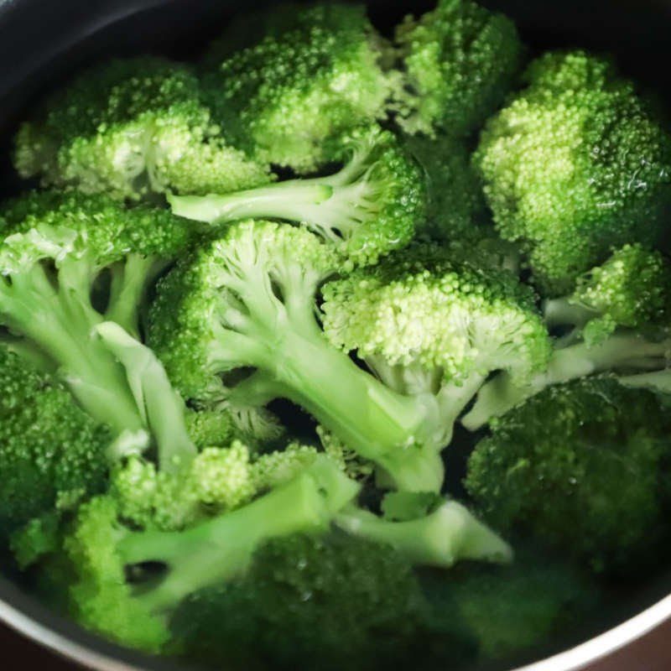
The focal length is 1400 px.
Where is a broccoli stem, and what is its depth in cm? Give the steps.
Location: (236, 534)
Opposite edges: (137, 596), (351, 481)
Apparent size = sqrt((351 - 137)**2 + (596 - 481)**2) = 243 px
Physical size ~ 5.3 cm
Depth = focal length * physical size / apparent size = 1400 * 5.3 / 243 = 30.5 cm
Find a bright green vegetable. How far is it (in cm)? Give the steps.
Location: (132, 134)
Opposite edges: (22, 127), (268, 169)
Apparent size = sqrt((268 - 22)**2 + (169 - 127)**2) = 250 px
Physical size ~ 6.4 cm
Depth = focal length * physical size / apparent size = 1400 * 6.4 / 250 = 35.8 cm
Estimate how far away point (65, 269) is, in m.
0.340
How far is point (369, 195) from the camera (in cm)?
34.7
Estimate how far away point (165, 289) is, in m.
0.336
